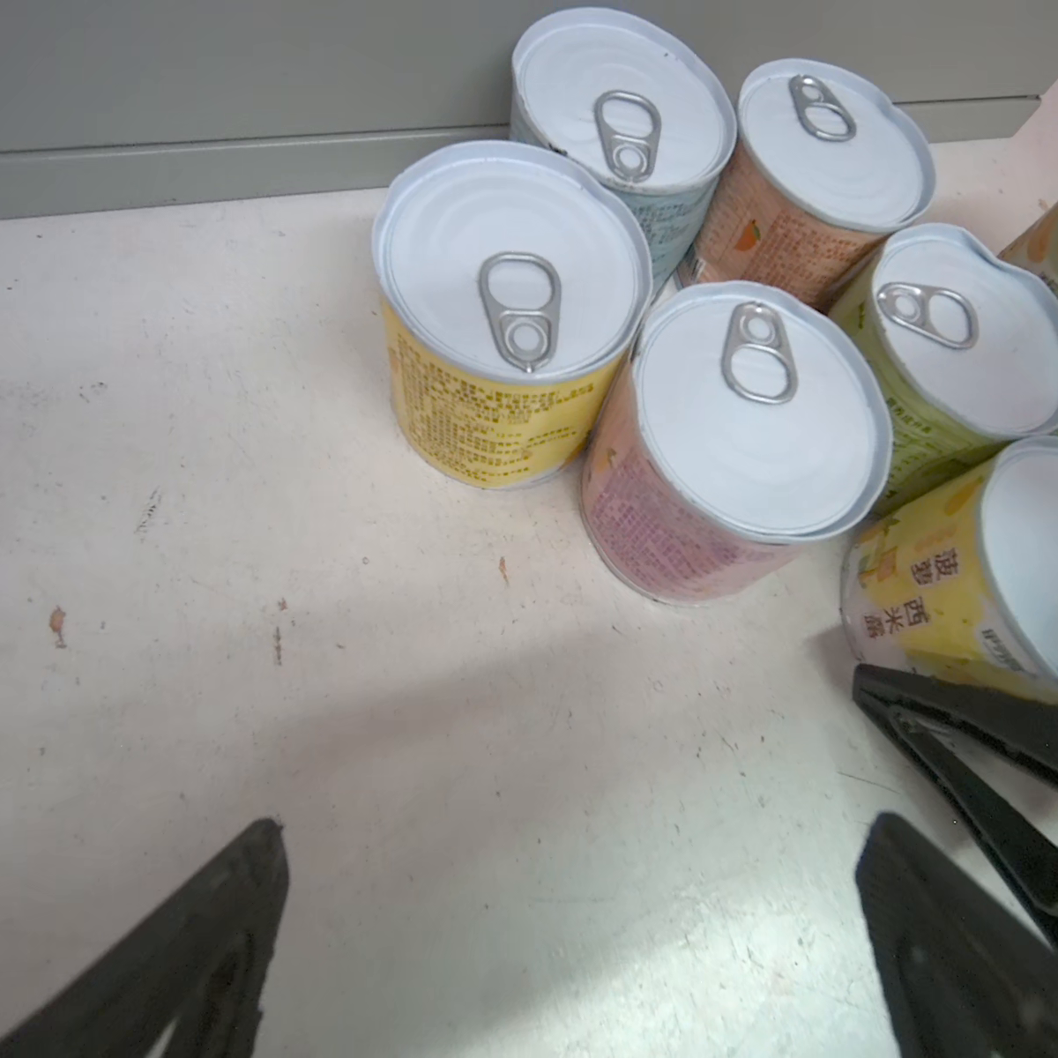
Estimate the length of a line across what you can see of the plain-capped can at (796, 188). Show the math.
Actual size ≈ 6.2 cm
Opposite edges: (728, 164), (903, 226)
Size in the image = √((903 − 728)² + (226 − 164)²) = 186 px
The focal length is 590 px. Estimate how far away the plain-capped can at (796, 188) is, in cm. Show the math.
Depth = focal length × actual size ÷ size in the image = 590 × 6.2 ÷ 186 = 19.7 cm
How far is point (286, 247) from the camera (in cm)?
21.7
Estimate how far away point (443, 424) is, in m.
0.172
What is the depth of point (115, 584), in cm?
16.8
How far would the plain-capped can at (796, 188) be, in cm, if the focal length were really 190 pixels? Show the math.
Depth = focal length × actual size ÷ size in the image = 190 × 6.2 ÷ 186 = 6.3 cm
